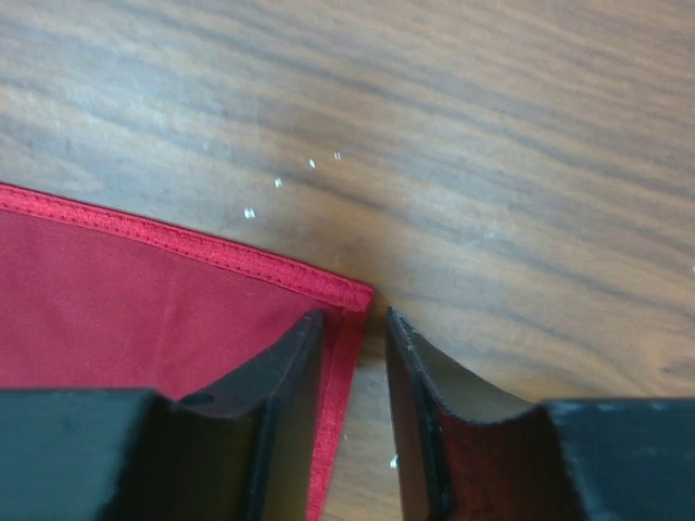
### How far does the camera sit from the spot at <0, 363>? Report lengths in inches. Digits only.
6.0

### If I'm looking through this camera, how far away is the spot at <530, 370>? Report lengths in inches. Digits only.
6.4

### The spot at <242, 283> is how far from the spot at <636, 174>? Report lengths in inches. Digits only.
5.6

### What is the distance between the camera and the spot at <28, 90>? Report lengths in inches. Digits only.
5.2

### Quick one: depth of the spot at <134, 38>? Report lengths in inches. Digits only.
5.1

### Guess how far the spot at <242, 283> is from the lens. Report lengths in inches. Digits only.
5.8

### How far away from the viewer does the spot at <528, 106> sit? Report lengths in inches. Digits only.
5.5

